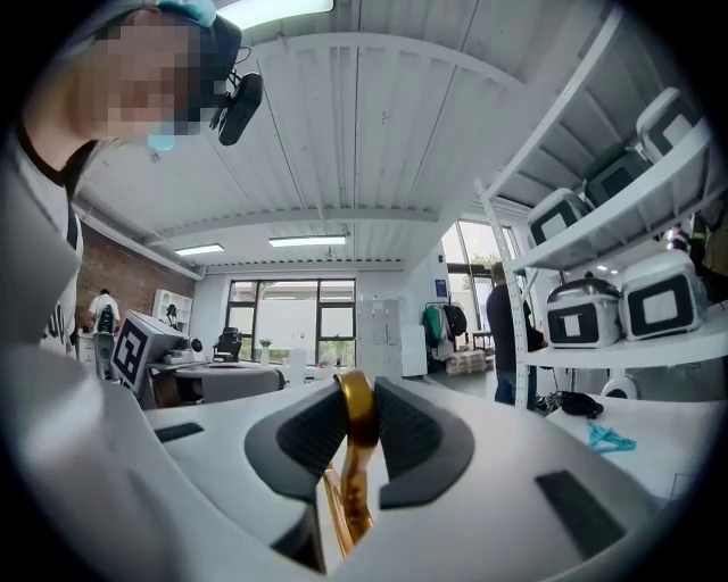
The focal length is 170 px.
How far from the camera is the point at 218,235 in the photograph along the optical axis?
8.017 ft

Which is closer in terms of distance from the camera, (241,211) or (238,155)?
(238,155)

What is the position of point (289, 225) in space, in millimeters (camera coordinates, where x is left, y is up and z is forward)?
(1138, 995, 2449)

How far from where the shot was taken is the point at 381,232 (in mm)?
2725

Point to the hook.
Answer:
[355,415]

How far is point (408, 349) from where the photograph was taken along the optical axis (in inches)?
117.82

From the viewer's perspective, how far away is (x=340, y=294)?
3910mm

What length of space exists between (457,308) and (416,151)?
285.2 cm

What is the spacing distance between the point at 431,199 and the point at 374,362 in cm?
281.0

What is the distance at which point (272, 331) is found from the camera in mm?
3623

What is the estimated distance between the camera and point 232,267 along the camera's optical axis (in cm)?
354.8

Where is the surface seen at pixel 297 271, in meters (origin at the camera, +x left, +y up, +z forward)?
(1.477, 0.421, 3.712)

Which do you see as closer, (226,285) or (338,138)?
(338,138)

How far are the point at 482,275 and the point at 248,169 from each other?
5.059 meters

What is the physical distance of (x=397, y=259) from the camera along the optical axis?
3694mm

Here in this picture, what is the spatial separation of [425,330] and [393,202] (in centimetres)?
237.6

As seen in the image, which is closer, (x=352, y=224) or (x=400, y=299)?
(x=352, y=224)

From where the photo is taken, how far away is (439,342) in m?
3.004
